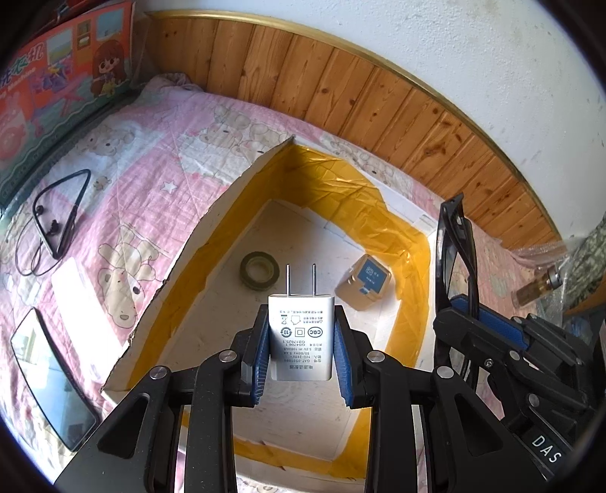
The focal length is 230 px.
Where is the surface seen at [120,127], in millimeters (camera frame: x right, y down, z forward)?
(-366, -251, 322)

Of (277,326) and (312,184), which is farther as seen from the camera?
(312,184)

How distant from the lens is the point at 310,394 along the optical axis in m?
0.227

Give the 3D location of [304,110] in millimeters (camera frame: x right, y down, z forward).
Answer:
(12, -328, 479)

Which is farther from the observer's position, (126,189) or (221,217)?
(126,189)

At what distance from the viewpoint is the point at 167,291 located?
5.84 inches

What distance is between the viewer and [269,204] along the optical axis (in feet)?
1.097

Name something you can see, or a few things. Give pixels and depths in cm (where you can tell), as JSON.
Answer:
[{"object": "blue label", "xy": [363, 283], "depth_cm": 26.4}, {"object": "pink teddy-bear blanket", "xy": [151, 159], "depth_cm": 31.2}, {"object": "dark phone", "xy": [49, 379]}]

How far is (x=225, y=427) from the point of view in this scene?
0.047m

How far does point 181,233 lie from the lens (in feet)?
0.903

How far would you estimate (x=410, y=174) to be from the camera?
0.539 meters

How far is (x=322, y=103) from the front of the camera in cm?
45.3

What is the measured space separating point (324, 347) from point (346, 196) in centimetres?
22.7

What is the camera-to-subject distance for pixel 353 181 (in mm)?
269

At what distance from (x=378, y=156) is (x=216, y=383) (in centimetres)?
58.6

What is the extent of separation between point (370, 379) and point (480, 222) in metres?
0.756

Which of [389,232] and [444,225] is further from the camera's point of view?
[389,232]

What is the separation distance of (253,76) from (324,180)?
36.9 cm
